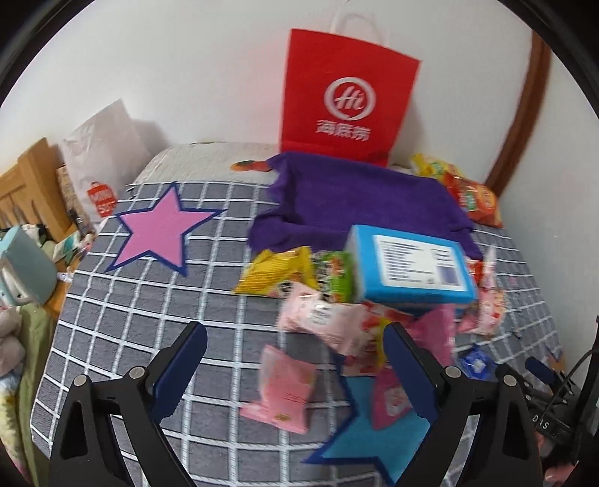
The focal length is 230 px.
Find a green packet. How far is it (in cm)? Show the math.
Pixel: (333, 272)
Edges: (316, 278), (352, 275)
Apparent size = √((352 − 316)² + (278 − 275)²) = 36 px
Real size ≈ 3.6 cm
Distance from the camera = focal length × real size ÷ apparent size = 230 × 3.6 ÷ 36 = 23.0 cm
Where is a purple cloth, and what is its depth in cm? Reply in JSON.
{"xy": [323, 195], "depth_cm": 36.4}
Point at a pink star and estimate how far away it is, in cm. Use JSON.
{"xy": [159, 230], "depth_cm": 28.3}
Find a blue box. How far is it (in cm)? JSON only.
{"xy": [400, 269], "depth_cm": 21.4}
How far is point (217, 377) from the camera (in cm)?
18.2
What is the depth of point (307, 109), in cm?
33.7
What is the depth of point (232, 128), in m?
0.46
